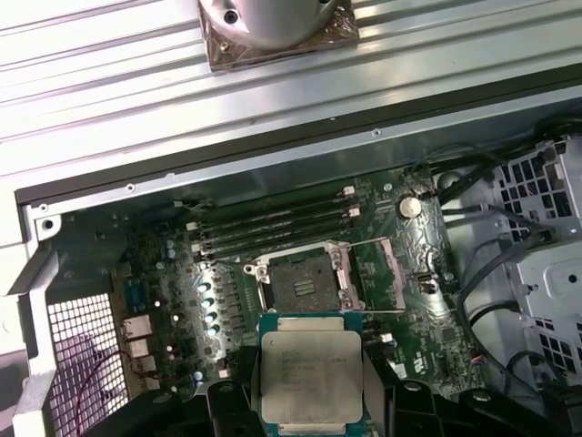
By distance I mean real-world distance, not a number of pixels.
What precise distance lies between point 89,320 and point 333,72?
12.70 inches

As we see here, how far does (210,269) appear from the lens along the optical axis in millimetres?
341

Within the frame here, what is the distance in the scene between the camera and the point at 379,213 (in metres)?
0.342

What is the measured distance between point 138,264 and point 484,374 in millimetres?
339

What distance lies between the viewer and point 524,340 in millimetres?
345

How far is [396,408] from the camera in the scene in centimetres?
10.1

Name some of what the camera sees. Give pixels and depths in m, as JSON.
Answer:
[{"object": "cpu cover", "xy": [386, 269], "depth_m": 0.338}]

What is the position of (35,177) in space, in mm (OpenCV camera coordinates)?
(-263, -46, 372)

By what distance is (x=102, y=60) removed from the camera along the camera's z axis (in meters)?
0.385

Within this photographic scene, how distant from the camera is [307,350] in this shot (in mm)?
153

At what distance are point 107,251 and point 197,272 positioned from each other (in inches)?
3.48

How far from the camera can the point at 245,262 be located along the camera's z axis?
1.117 ft

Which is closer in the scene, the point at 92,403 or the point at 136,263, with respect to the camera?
the point at 92,403

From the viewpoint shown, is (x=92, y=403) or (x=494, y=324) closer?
(x=92, y=403)

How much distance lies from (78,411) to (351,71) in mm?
374

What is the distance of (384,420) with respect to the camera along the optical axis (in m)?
0.114

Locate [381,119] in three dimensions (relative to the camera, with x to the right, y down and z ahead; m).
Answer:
(0.051, -0.056, 0.197)

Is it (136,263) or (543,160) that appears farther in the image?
(136,263)
